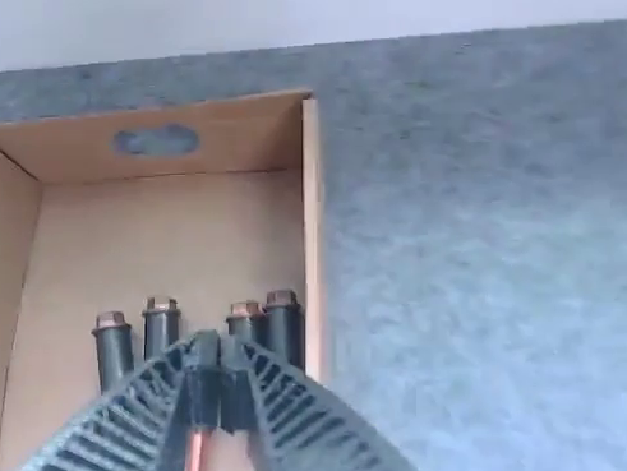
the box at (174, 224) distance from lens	34.6 cm
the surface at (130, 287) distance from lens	33.5 cm
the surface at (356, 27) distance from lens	36.3 cm
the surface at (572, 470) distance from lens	27.4 cm
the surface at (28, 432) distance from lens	31.1 cm
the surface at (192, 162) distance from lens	34.3 cm
